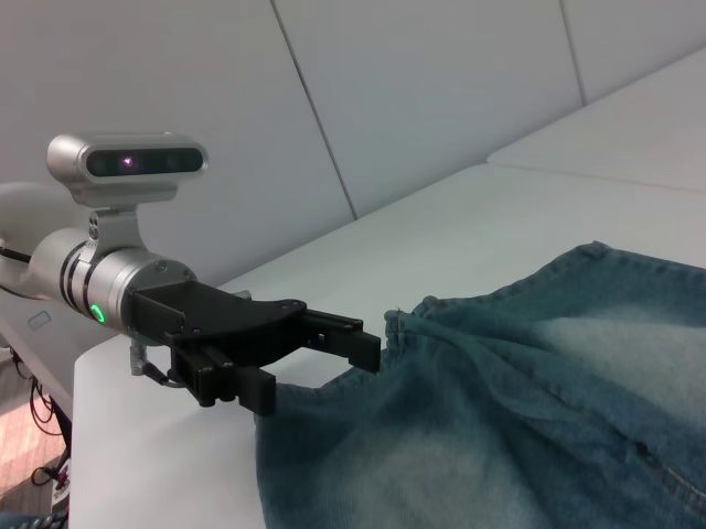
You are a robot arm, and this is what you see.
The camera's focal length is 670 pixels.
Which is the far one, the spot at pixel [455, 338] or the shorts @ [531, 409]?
It's the spot at pixel [455, 338].
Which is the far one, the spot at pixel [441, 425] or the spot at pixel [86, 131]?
It's the spot at pixel [86, 131].
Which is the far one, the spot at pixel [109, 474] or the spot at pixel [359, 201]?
It's the spot at pixel [359, 201].
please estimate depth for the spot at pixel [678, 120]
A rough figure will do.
It's about 80 cm away.
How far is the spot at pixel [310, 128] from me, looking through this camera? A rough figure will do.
That's 87 cm.
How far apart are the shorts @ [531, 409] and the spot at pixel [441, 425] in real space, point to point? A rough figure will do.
Close to 7 cm.
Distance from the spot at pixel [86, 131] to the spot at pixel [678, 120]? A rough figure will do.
Looks like 69 cm.
